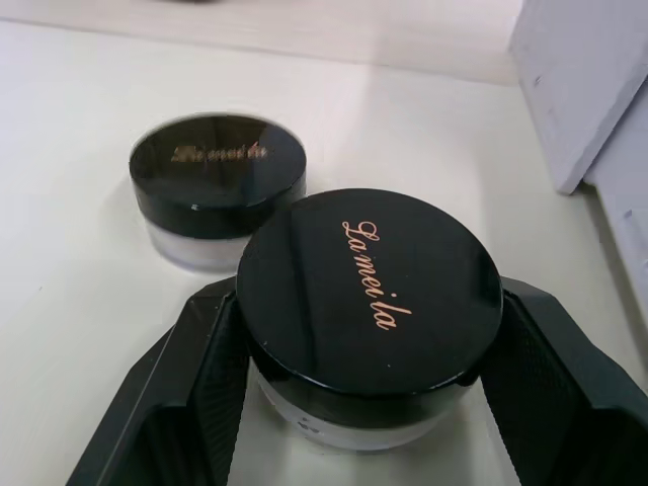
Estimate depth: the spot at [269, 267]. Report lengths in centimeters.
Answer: Depth: 7.7 cm.
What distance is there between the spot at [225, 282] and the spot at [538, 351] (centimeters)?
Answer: Approximately 6.1 cm.
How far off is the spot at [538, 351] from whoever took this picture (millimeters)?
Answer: Estimated at 65 mm.
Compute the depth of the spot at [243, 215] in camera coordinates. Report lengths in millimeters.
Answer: Around 107 mm.
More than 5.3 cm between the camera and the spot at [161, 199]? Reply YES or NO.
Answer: YES.
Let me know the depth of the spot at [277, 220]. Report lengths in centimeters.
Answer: 8.7 cm or so.
